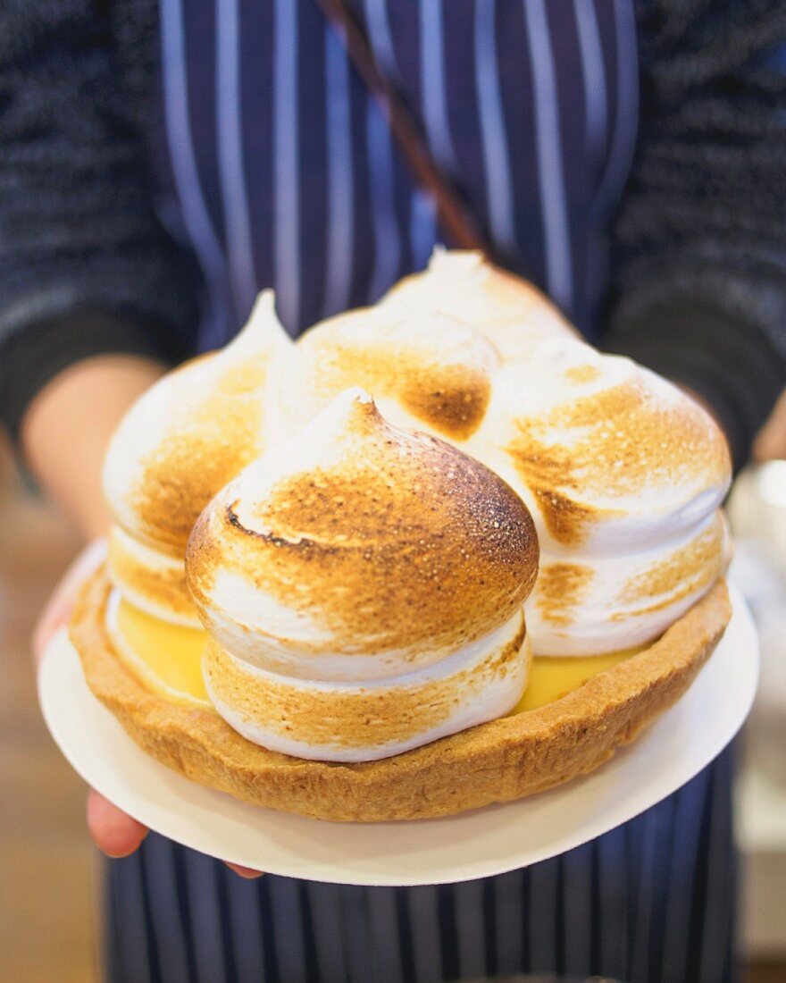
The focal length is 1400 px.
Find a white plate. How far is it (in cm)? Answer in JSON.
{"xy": [402, 839], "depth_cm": 33.4}
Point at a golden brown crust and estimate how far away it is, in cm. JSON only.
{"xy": [424, 767], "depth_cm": 32.2}
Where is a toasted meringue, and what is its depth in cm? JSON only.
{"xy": [363, 589], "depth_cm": 30.5}
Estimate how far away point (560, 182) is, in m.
0.468
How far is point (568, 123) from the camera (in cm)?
45.8
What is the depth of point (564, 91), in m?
0.453
